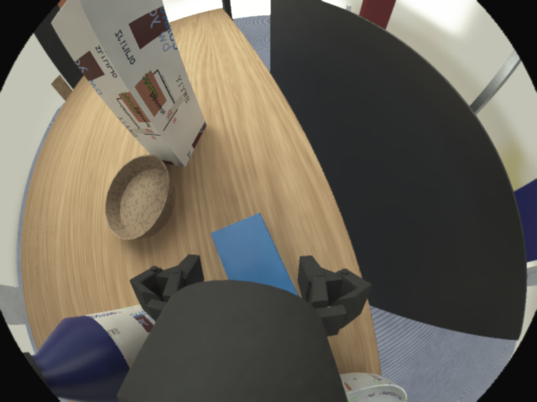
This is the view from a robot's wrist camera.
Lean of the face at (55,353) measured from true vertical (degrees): 30 deg
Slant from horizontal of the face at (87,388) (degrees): 60 deg
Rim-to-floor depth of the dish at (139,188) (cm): 2.3 centimeters
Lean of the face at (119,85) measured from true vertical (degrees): 0 deg
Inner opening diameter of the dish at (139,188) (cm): 9.9 centimeters
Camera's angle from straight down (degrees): 19 deg
